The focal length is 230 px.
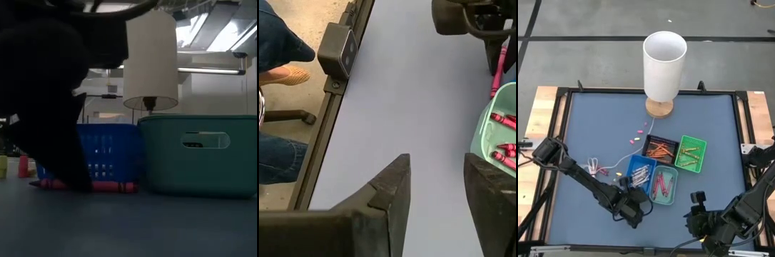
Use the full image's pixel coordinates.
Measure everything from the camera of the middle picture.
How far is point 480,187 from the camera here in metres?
0.083

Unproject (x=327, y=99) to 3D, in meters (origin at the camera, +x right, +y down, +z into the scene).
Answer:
(-0.071, -0.035, 0.294)

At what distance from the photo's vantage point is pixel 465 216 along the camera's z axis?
26.4cm

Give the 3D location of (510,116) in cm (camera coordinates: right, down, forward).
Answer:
(15.9, -1.5, 28.4)

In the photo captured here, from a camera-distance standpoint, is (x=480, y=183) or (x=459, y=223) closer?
(x=480, y=183)

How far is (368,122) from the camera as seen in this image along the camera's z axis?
290 millimetres

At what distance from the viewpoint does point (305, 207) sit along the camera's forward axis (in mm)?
267

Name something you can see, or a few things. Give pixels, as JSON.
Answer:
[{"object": "teal tray", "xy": [488, 129]}]

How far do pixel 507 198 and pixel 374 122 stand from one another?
0.234m

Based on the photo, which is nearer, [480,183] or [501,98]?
[480,183]

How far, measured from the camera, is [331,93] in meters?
0.296

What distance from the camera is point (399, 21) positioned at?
1.060 ft

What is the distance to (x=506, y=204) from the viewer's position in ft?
0.211

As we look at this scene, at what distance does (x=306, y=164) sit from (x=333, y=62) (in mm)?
117

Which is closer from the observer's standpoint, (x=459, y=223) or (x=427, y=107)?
(x=459, y=223)

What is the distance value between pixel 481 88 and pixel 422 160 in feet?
0.418

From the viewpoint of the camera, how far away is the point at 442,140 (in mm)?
285
